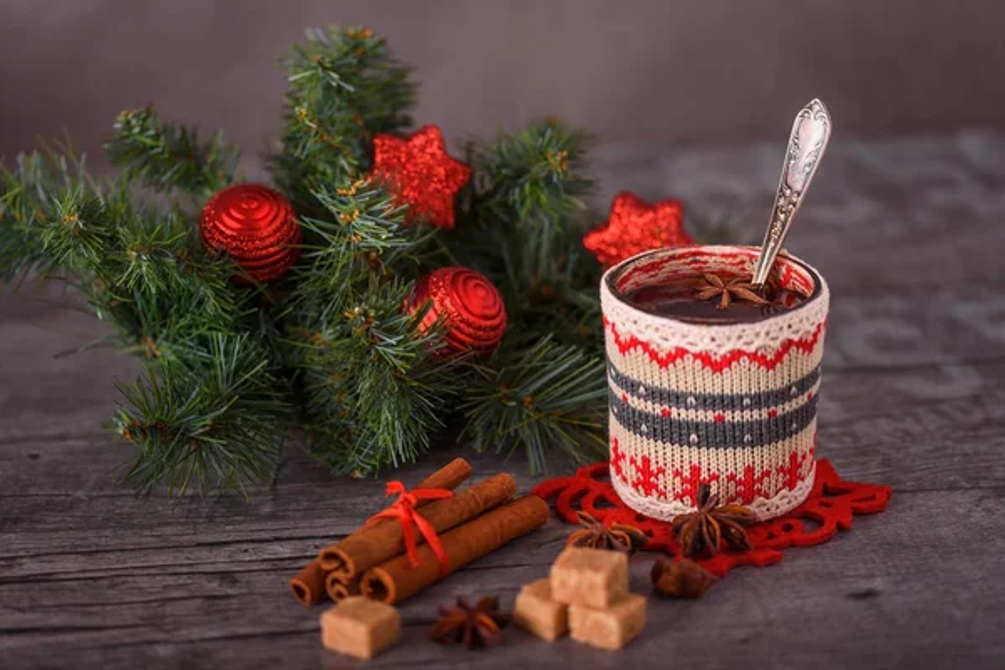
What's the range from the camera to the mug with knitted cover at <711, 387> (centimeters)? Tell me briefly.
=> Estimated at 70.7 cm.
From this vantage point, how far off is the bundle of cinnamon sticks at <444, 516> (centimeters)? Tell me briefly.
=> Estimated at 72.0 cm.
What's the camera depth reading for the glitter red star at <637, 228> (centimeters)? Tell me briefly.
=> 81.1 cm from the camera.
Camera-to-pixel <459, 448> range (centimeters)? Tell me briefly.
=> Pixel <459, 448> sits about 81.2 cm away.
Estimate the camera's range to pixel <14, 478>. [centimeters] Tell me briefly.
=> Approximately 79.2 cm.
